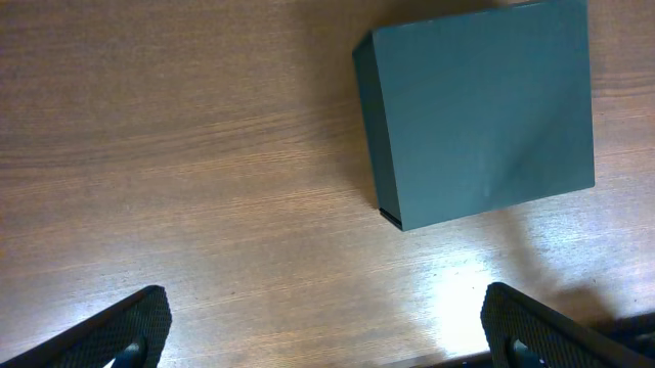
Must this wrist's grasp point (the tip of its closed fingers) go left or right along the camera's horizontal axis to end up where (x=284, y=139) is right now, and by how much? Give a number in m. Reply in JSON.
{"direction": "left", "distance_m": 0.048}

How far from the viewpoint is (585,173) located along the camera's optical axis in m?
0.33

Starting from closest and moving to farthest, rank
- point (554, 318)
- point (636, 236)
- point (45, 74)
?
1. point (554, 318)
2. point (45, 74)
3. point (636, 236)

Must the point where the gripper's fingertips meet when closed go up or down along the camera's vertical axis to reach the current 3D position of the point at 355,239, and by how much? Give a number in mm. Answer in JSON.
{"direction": "down", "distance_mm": 31}

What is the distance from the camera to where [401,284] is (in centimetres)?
41.1

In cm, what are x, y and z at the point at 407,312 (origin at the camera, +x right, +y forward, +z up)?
(10.0, 41.8, -16.1)

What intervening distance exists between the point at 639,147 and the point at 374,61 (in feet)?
1.27

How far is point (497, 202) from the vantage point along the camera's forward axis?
0.32 metres

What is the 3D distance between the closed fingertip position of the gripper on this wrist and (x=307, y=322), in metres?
0.34

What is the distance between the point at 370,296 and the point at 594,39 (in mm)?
409

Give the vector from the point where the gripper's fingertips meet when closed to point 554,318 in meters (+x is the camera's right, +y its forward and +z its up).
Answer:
(0.049, -0.025, 0.005)

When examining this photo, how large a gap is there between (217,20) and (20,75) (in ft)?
0.65

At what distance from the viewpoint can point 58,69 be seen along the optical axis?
12.86 inches

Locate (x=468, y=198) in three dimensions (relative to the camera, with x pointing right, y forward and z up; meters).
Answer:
(0.132, 0.313, -0.013)

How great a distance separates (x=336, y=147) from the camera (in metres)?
0.37

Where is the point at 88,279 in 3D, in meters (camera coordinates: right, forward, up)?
(-0.264, 0.361, -0.104)

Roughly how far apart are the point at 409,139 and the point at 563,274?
322mm

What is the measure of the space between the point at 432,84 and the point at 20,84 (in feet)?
1.30

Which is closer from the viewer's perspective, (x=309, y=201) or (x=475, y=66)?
(x=475, y=66)

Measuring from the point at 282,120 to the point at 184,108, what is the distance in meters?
0.10

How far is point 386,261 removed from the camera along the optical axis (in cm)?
40.3

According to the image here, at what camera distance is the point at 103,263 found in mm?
361

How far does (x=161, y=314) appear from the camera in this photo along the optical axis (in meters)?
0.09

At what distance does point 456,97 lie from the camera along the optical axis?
29.7 cm

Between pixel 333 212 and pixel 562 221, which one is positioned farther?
pixel 562 221

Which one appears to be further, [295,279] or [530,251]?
[530,251]

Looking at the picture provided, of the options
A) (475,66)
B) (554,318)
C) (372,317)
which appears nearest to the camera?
(554,318)
